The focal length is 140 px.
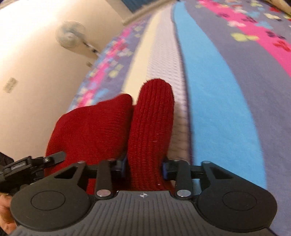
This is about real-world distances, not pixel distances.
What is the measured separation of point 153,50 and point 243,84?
14.48 inches

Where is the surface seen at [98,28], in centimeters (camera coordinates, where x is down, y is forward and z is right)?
(-135.0, 155.2, -66.2)

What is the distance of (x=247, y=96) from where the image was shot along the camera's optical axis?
0.168 metres

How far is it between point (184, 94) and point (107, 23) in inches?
75.95

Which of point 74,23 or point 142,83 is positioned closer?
point 142,83

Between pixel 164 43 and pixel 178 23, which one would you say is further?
pixel 178 23

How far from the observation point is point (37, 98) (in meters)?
1.138

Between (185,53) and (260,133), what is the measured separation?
0.952 feet

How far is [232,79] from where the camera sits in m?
0.201

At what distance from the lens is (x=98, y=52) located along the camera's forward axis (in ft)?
5.962

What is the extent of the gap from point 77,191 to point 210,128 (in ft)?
0.605

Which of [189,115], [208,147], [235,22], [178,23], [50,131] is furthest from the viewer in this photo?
[50,131]

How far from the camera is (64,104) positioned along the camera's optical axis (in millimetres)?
1437

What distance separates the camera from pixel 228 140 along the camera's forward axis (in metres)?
0.158

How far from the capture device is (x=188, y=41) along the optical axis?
363 millimetres

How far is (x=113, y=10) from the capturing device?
1.351m

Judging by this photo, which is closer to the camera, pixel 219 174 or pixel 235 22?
pixel 219 174

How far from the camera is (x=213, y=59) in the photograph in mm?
255

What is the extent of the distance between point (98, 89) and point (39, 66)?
1326 millimetres

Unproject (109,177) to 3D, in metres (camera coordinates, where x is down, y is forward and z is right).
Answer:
(0.032, 0.070, -0.019)

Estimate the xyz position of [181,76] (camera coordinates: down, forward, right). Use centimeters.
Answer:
(-10.2, 28.9, 8.3)

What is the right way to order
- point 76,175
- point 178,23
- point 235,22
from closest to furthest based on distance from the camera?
1. point 76,175
2. point 235,22
3. point 178,23

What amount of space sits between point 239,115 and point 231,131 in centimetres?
3.1
